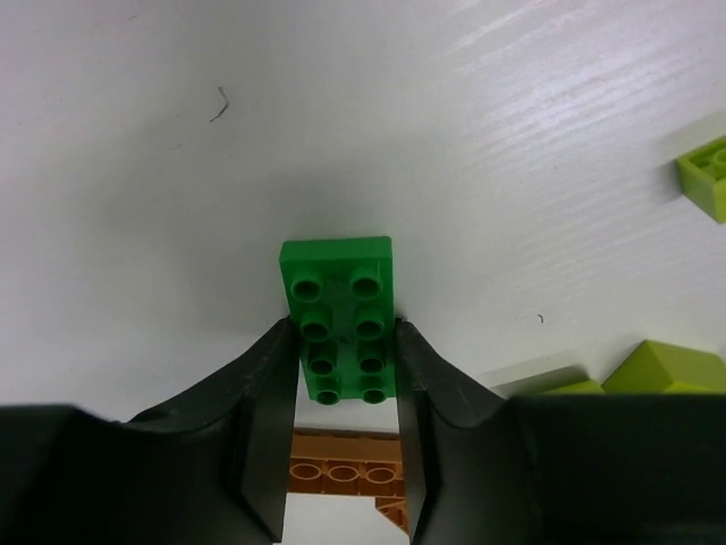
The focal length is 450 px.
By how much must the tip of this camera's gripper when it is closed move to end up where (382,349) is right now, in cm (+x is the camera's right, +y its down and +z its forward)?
(1.2, 0.6, -0.6)

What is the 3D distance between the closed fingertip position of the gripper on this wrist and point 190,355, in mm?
58

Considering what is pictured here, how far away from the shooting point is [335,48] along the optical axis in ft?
0.32

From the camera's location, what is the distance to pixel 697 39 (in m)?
0.10

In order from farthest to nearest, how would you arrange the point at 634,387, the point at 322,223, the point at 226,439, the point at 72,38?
1. the point at 634,387
2. the point at 322,223
3. the point at 72,38
4. the point at 226,439

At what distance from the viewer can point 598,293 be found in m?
0.14

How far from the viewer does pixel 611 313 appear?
0.484 feet

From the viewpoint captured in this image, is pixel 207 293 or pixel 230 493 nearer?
pixel 230 493

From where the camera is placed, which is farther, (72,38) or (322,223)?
(322,223)

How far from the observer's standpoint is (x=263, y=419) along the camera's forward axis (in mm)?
91

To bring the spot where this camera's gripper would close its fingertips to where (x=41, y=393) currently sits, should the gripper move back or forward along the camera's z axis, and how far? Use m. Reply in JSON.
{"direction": "forward", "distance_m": 0.019}

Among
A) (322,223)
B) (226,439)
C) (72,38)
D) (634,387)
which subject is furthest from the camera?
(634,387)

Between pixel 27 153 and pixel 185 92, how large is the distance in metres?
0.05

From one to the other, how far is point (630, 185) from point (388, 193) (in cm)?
6.5

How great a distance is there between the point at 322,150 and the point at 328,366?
0.230 ft

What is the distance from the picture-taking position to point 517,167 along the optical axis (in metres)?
0.12

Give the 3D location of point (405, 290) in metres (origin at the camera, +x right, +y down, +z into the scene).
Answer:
(0.012, 0.005, 0.139)

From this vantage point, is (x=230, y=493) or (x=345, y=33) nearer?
(x=230, y=493)

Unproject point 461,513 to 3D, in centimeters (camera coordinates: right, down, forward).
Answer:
(1.3, 3.4, 6.2)

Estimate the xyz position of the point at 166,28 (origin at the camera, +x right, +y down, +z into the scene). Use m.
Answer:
(-0.043, -0.052, 0.094)

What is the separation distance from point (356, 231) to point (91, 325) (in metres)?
0.10

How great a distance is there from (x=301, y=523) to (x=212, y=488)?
208 millimetres

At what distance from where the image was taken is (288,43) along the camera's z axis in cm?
9.6

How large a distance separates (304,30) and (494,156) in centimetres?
5.4

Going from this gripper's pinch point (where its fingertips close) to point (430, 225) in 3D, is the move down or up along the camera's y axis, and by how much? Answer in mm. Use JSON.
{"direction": "up", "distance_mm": 32}

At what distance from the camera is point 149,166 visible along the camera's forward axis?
11.3 cm

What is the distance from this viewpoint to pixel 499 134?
0.11 meters
